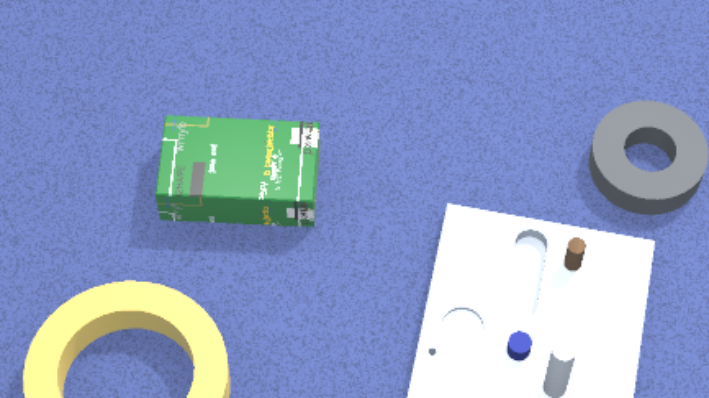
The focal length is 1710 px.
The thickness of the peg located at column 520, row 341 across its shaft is 14 mm.
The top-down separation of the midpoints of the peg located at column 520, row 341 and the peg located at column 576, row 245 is 66 mm.
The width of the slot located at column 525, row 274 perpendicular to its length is 19 mm.
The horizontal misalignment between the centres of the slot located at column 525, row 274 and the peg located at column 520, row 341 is 49 mm.
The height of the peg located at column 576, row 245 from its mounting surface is 22 mm.
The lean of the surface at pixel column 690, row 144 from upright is 90 degrees.
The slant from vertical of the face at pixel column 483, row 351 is 89 degrees.
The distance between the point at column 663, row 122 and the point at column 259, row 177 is 250 mm.
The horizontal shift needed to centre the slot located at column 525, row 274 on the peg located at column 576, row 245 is 29 mm.
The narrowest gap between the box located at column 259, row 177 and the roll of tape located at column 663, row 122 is 166 mm.
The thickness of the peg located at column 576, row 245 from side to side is 11 mm.
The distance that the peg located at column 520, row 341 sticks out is 11 mm.
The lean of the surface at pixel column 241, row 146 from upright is 90 degrees.
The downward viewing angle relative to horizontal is 60 degrees.
